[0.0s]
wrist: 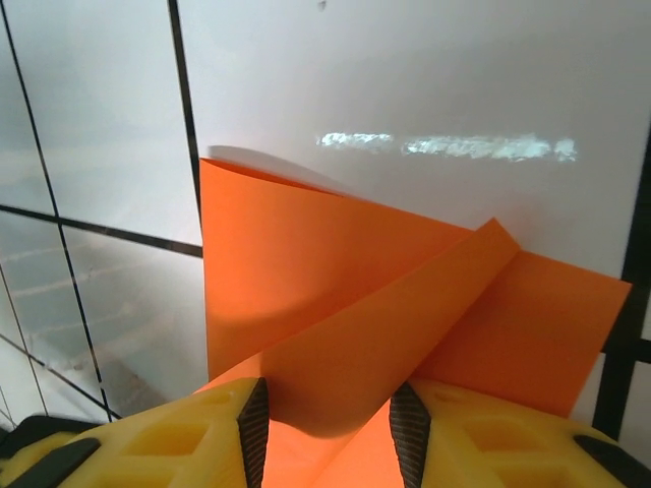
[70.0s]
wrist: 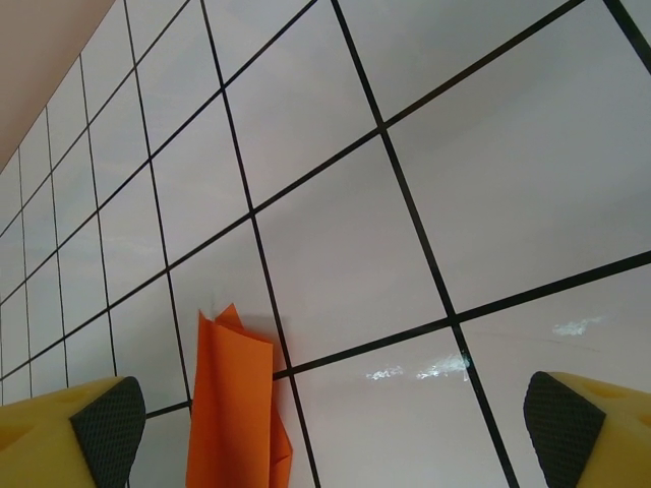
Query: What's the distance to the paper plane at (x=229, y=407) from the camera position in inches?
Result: 10 inches or so.
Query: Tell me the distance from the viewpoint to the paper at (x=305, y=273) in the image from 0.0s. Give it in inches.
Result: Around 4 inches.
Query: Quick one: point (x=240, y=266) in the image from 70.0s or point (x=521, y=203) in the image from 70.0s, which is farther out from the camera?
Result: Point (x=240, y=266) in the image from 70.0s is deeper.
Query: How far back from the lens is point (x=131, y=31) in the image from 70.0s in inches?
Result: I'd estimate 15 inches.
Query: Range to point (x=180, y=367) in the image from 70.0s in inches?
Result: 11 inches from the camera.
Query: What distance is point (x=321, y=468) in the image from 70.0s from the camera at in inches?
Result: Looks like 8 inches.
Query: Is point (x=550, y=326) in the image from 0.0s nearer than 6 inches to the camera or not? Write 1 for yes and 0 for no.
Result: 1
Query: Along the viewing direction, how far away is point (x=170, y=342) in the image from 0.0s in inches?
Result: Approximately 6 inches.
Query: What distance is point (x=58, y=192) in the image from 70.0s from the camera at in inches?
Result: Looks like 18 inches.
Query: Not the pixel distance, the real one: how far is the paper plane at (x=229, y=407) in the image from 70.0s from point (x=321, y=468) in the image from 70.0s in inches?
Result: roughly 3 inches
